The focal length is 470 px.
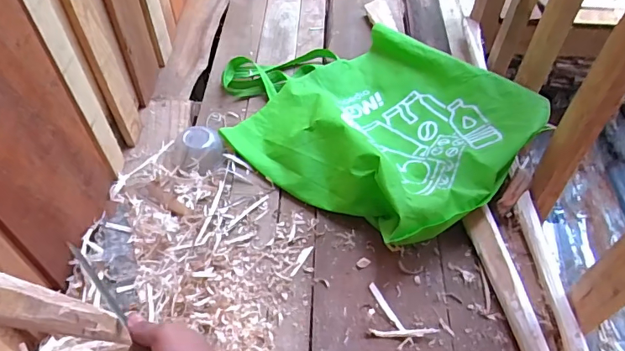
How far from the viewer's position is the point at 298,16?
3.907 feet

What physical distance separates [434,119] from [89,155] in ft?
1.965

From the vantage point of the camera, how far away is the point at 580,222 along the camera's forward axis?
128.5 centimetres

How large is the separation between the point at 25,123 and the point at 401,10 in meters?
0.917

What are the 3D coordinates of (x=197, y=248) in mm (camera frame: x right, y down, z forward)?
(-175, 112, 717)

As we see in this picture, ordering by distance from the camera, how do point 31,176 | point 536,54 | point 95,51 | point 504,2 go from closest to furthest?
point 31,176
point 95,51
point 536,54
point 504,2

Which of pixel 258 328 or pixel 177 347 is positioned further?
pixel 258 328

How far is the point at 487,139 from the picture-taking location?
0.784 metres

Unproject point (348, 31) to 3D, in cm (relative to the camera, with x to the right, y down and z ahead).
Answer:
(8.9, -36.0, 117.2)

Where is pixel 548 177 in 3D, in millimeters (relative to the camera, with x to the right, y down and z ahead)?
(378, 3, 751)

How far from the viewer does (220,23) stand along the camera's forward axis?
1128 mm

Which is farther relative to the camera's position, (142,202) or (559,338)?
(142,202)

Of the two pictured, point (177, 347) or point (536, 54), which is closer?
point (177, 347)

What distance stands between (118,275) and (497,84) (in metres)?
0.725

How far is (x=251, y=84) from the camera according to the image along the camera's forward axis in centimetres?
98.1

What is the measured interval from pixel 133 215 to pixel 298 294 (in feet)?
0.949

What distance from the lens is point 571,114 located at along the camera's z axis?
69.9 centimetres

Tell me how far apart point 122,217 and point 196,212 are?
11.5 cm

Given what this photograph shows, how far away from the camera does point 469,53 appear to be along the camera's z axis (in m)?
1.093

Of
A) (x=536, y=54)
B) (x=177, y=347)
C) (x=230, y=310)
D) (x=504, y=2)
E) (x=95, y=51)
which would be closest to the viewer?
(x=177, y=347)

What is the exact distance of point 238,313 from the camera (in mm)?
672

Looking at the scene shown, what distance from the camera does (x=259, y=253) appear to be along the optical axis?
0.738 metres

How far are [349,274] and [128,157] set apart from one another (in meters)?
0.460
